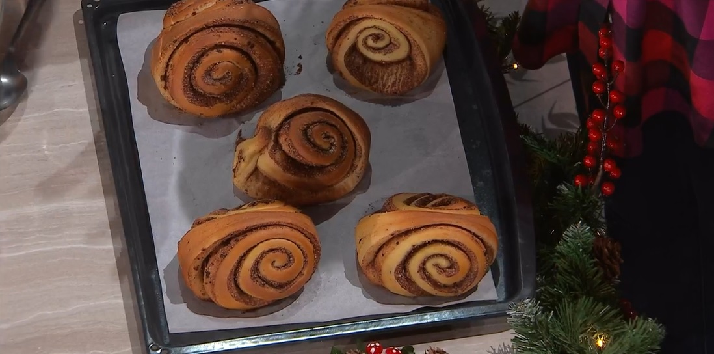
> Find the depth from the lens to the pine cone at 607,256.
About 1.039 m.
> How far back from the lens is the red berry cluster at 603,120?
About 1.001 m.
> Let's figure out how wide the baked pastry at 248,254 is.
About 0.135 m.
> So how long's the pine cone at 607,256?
About 0.048 m.
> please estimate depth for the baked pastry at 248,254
About 0.996 m.
